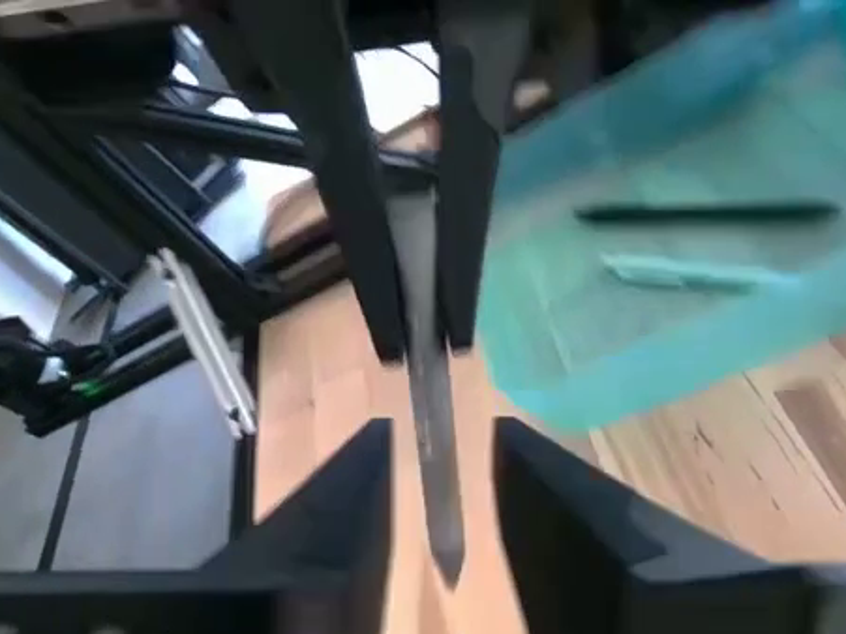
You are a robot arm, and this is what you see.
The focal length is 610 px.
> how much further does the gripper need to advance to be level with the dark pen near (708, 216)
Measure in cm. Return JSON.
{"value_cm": 26.6}
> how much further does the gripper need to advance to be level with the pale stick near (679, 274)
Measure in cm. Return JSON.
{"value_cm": 24.5}
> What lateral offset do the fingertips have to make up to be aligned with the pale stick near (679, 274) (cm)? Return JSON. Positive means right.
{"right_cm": 15.5}
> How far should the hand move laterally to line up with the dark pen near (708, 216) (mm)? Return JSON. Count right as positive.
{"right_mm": 177}
